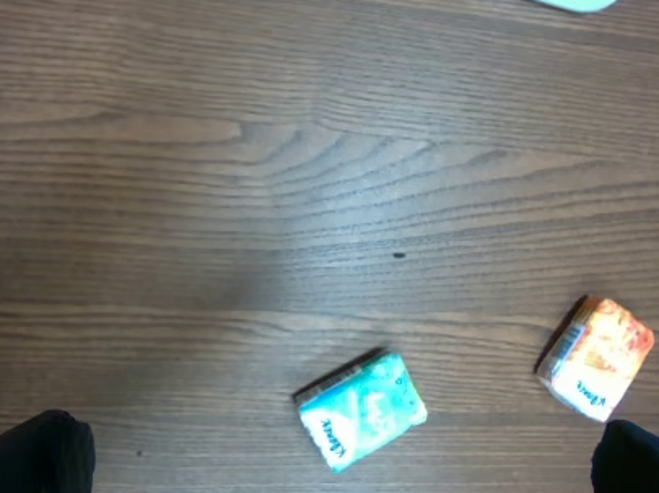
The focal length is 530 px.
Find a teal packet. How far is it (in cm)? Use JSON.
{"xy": [362, 407], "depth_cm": 34.1}
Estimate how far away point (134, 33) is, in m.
0.331
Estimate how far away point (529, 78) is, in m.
0.379
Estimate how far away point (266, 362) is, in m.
0.358
